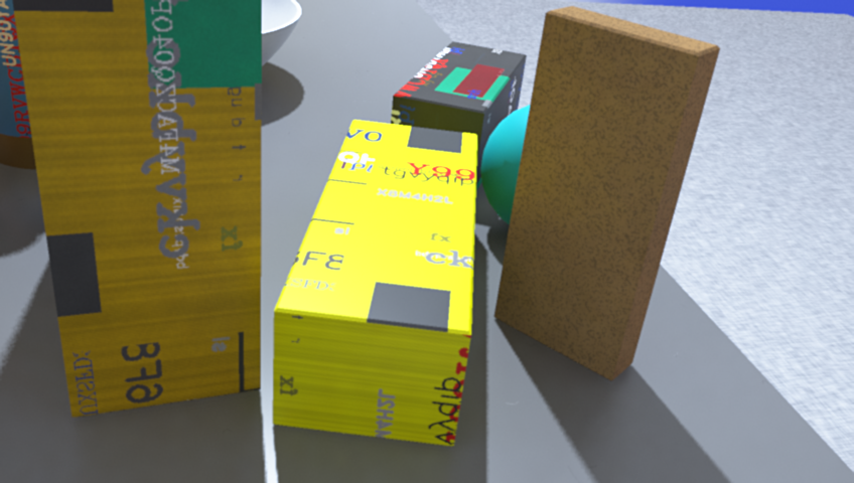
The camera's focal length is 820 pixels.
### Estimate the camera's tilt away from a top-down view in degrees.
61°.

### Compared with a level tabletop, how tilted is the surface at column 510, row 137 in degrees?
51°.

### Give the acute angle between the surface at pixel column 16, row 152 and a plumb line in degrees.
0°.

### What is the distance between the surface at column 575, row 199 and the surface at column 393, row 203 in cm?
6 centimetres.

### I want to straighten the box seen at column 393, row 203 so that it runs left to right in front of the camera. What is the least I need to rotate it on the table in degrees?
86°.

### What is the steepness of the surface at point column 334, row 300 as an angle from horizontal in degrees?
0°.

